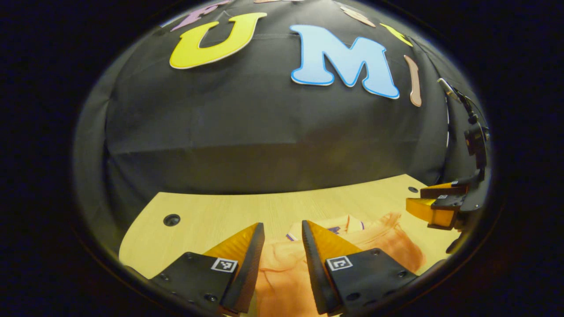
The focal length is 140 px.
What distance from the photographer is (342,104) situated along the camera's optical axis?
0.331 m

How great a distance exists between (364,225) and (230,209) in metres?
0.350

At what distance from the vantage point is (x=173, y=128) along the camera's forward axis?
318mm

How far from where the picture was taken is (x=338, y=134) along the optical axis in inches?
14.66

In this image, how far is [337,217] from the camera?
310mm

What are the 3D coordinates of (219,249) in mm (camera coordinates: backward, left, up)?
(-81, 48, -76)

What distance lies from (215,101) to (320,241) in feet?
1.304

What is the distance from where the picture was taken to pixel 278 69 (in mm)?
293

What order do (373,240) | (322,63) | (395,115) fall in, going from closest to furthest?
(373,240), (322,63), (395,115)

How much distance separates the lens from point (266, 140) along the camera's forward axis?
36.5cm

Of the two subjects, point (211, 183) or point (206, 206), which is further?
point (211, 183)

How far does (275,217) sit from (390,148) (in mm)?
461

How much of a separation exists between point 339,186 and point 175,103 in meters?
0.614

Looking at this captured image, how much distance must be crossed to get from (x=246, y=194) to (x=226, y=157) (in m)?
0.151

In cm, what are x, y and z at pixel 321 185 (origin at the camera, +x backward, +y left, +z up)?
(-44.4, -13.0, -8.4)

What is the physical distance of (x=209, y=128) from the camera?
335 mm

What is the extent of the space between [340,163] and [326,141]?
0.319 feet

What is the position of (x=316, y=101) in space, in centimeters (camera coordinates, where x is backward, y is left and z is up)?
(-33.1, -9.2, 18.5)

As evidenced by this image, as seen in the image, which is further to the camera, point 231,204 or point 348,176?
point 348,176

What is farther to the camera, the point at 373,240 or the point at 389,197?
the point at 389,197

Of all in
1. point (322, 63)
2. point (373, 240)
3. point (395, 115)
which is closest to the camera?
point (373, 240)

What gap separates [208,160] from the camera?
0.369 m

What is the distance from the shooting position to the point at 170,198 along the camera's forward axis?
0.349 metres
